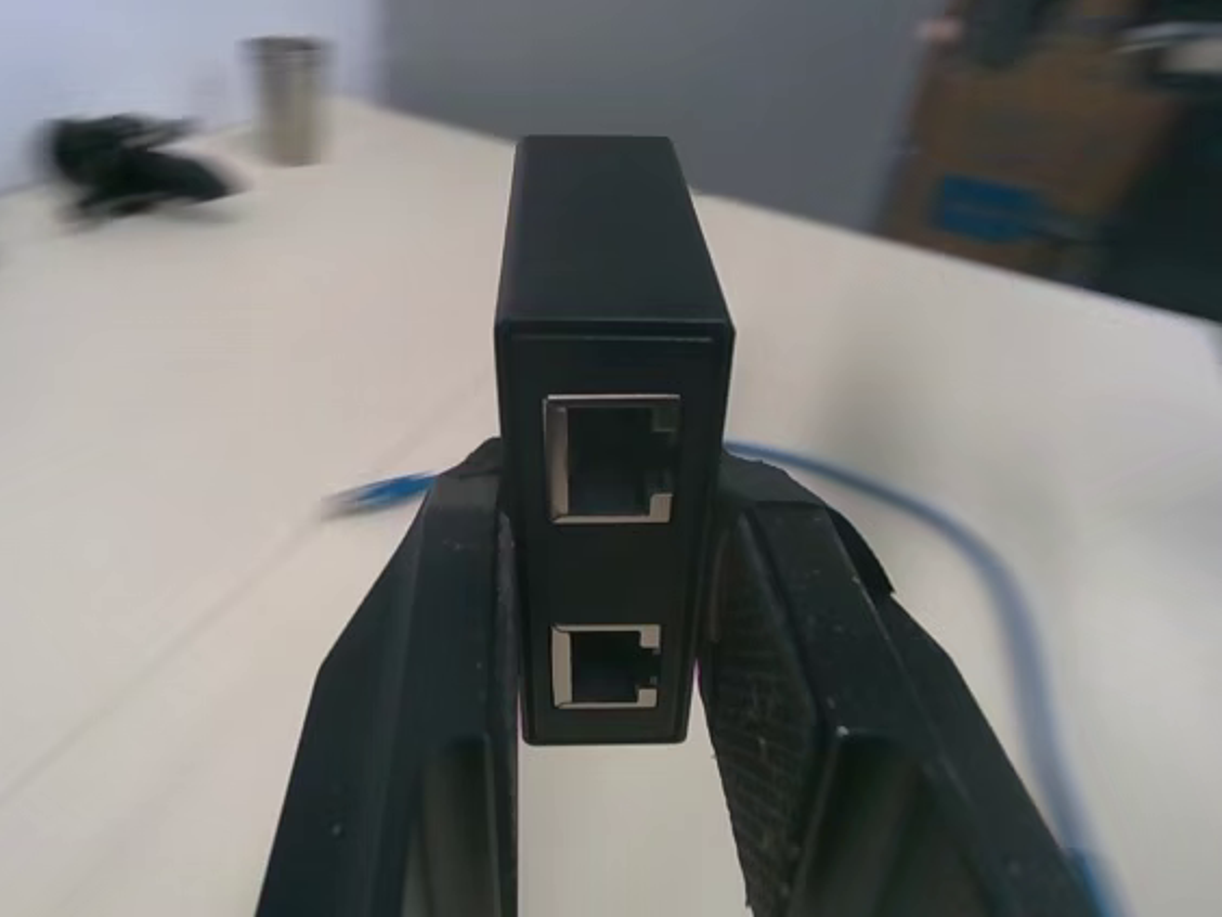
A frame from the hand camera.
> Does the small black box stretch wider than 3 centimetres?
No
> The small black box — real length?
About 7.3 centimetres
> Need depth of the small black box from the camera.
About 7.2 centimetres
